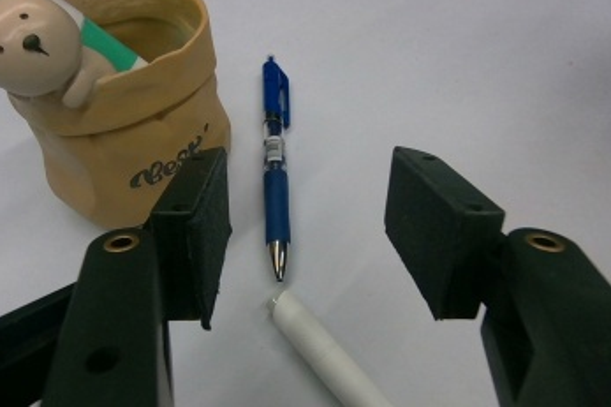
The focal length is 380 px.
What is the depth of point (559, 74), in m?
0.240
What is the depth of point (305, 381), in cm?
14.0
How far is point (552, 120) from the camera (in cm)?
21.7
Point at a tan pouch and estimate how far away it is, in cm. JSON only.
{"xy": [117, 143], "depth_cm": 13.6}
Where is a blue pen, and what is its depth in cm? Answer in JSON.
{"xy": [275, 78], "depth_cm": 22.4}
